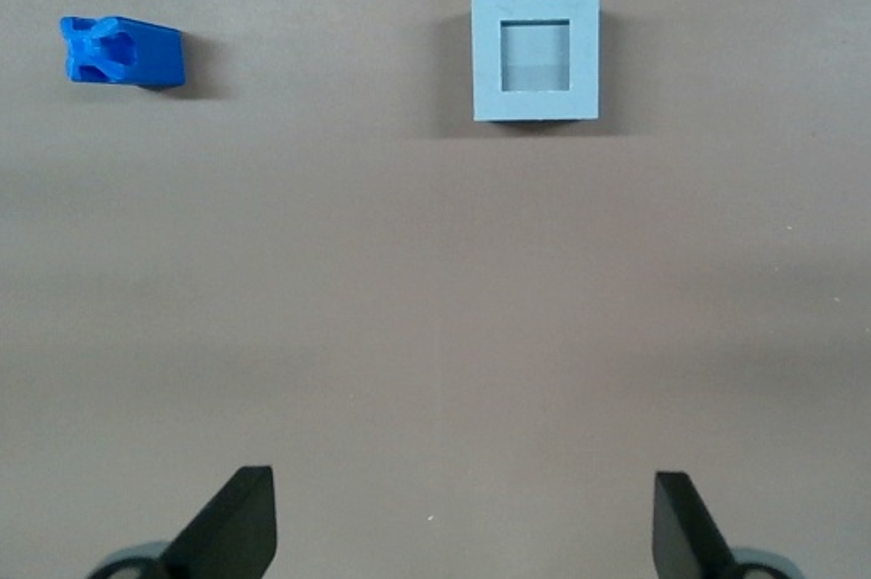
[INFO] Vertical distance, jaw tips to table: 42 centimeters.
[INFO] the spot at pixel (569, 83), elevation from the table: 8 centimeters.
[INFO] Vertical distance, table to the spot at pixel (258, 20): 0 centimeters.
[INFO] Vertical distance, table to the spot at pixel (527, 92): 8 centimeters.
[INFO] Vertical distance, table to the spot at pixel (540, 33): 7 centimeters.
